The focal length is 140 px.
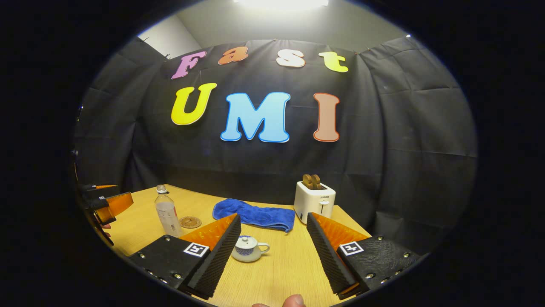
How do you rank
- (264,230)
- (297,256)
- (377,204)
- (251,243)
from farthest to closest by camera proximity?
(377,204) → (264,230) → (297,256) → (251,243)

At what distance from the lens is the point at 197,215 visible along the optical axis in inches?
18.11

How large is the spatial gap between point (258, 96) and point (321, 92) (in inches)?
14.20

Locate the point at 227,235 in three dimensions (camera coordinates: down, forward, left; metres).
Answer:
(0.075, 0.092, 0.039)

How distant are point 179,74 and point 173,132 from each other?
57.4cm

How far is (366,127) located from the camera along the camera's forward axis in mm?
618

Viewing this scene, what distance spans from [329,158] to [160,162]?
42.12 inches

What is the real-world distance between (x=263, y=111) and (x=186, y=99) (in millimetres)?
529

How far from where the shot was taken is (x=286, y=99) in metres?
0.665

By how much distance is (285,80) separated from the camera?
2.208ft

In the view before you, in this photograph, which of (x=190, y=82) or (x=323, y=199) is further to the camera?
(x=190, y=82)

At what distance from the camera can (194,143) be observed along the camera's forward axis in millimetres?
686

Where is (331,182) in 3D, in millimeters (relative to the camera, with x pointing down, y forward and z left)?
(157, 678, -315)

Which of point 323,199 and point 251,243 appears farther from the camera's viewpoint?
point 323,199

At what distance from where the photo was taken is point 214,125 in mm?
682

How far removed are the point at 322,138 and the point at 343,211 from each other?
0.443 metres

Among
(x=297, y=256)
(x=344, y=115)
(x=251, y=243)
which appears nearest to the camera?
(x=251, y=243)

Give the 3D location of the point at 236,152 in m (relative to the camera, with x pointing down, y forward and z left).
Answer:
(-0.030, 0.683, 0.191)

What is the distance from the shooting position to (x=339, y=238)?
0.260 feet

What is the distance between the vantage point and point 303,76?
0.670 metres

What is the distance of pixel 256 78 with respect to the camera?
67.9 cm

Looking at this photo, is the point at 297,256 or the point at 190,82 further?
the point at 190,82

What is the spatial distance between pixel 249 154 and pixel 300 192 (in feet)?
1.088
